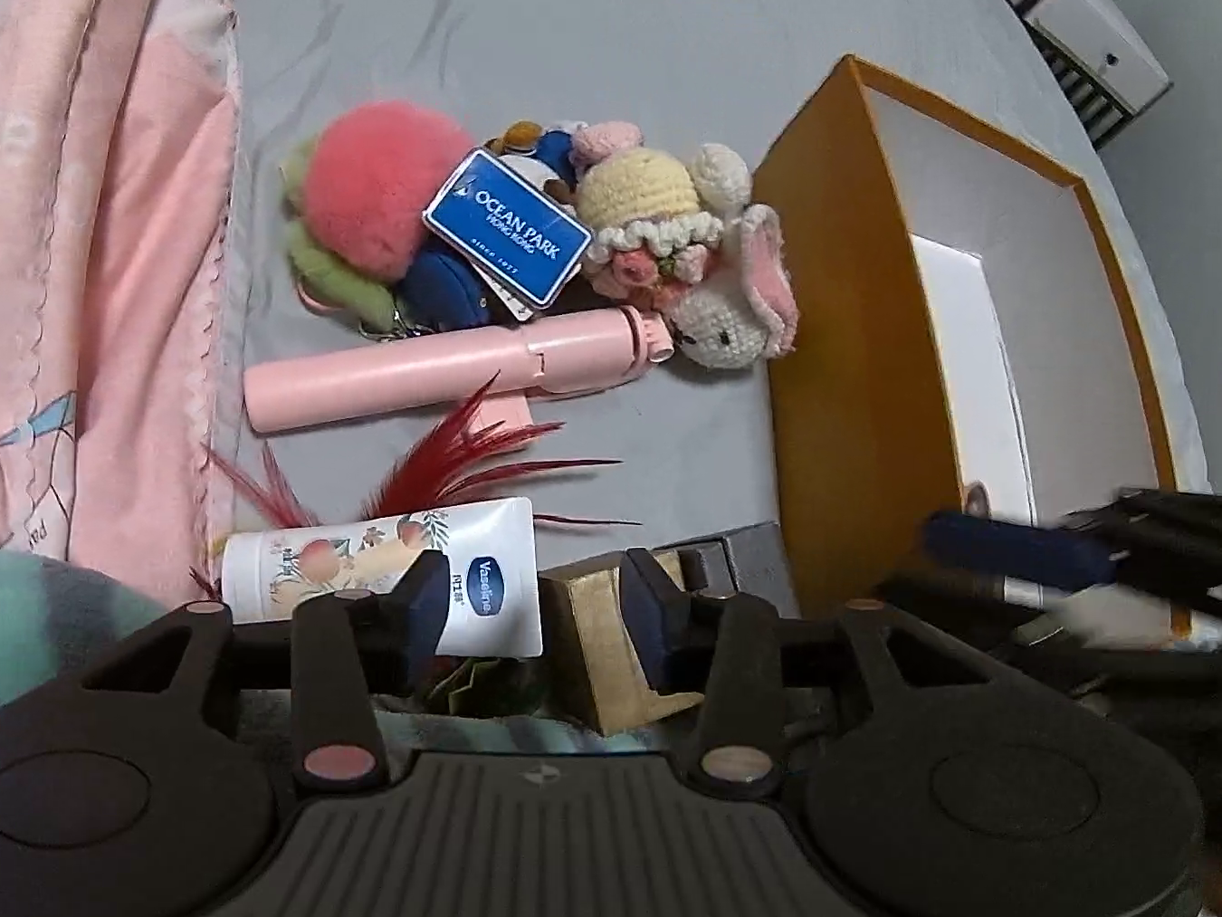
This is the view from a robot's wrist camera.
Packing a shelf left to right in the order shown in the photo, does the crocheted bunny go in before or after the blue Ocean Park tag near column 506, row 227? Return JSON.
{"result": "after"}
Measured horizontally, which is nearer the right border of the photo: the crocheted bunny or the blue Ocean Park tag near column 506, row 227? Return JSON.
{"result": "the crocheted bunny"}
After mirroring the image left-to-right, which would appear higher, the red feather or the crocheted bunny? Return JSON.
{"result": "the crocheted bunny"}
